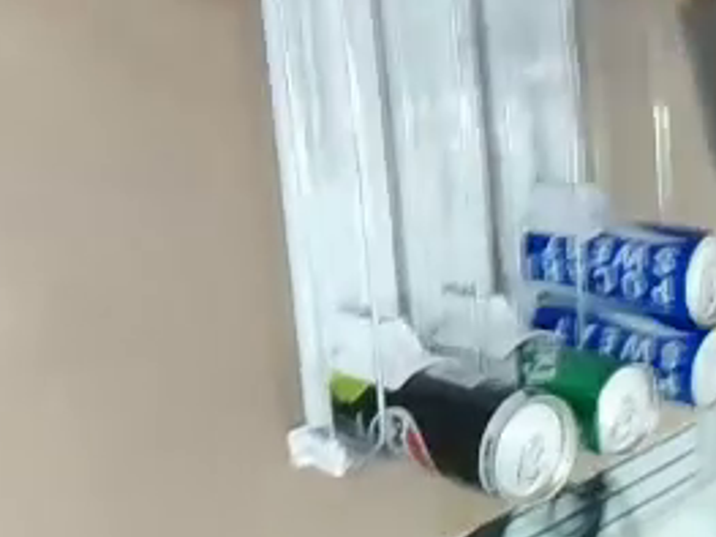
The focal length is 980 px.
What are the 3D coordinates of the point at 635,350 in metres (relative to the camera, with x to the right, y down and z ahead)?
(0.161, 0.046, 0.552)

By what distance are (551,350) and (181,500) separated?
0.702 feet

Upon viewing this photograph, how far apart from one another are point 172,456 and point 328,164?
0.175m

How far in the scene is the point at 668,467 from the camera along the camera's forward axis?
1.002m

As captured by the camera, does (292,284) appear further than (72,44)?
Yes

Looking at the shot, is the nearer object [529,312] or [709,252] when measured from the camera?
[709,252]

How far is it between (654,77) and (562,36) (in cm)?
10.3

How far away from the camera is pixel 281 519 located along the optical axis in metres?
0.545

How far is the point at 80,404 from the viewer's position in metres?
0.468

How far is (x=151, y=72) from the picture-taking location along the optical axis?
47.0 cm

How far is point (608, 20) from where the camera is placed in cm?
64.7

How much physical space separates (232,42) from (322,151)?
3.00 inches

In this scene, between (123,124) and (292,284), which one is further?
(292,284)

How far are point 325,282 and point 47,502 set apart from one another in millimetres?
188

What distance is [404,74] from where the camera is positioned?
549 mm

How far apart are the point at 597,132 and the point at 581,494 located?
403 millimetres

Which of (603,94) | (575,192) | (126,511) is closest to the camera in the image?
(126,511)

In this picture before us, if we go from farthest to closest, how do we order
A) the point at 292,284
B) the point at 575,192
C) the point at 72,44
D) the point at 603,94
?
the point at 603,94, the point at 575,192, the point at 292,284, the point at 72,44

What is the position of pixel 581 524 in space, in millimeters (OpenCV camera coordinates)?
(218, 247, 916)

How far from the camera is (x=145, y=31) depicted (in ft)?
1.529

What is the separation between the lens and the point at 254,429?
528mm

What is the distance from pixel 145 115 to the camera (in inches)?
18.58

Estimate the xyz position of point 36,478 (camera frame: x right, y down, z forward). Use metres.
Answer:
(-0.158, 0.102, 0.458)
